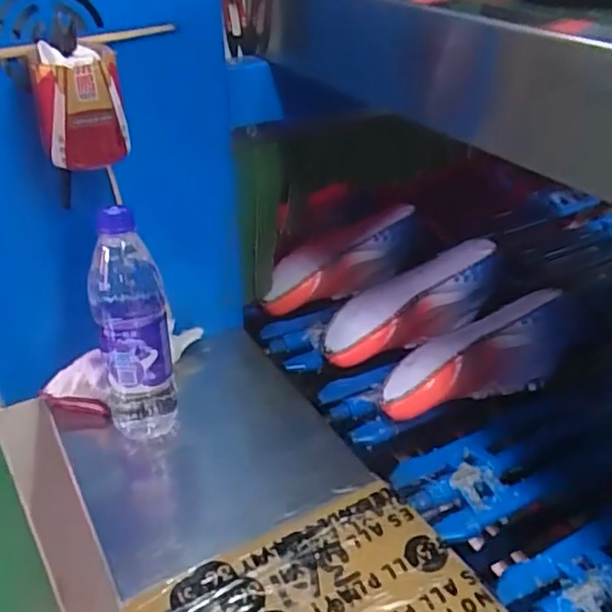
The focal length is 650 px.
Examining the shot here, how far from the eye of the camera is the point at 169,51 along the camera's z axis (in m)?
0.59

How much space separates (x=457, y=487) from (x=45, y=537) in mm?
476

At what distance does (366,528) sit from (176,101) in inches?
17.35

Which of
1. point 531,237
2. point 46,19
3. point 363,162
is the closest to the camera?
point 46,19

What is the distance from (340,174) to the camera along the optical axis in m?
0.75

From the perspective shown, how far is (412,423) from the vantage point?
0.69m

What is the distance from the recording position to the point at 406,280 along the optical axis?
810 millimetres

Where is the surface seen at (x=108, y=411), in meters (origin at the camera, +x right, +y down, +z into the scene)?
(-0.201, 0.107, 0.657)

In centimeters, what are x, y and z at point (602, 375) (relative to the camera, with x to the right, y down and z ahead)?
(33.1, 7.8, 72.0)

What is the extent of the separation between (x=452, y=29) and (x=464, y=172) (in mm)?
590

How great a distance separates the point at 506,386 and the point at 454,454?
0.10 metres

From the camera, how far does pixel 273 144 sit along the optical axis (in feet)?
2.30

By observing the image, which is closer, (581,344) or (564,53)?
(564,53)

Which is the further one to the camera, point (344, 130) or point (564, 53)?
point (344, 130)

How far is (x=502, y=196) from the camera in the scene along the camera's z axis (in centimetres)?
117.8

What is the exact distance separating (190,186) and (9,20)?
0.25 m

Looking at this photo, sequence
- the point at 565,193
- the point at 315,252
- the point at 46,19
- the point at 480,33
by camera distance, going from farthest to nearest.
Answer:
the point at 565,193, the point at 315,252, the point at 480,33, the point at 46,19

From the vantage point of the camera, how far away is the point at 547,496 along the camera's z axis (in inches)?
24.54

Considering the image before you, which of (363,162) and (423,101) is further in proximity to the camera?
(363,162)

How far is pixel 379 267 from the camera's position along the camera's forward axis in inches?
33.77

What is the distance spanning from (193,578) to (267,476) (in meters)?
0.18

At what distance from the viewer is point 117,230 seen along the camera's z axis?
1.718 feet

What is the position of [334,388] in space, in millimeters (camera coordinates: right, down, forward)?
(33, 93, 731)
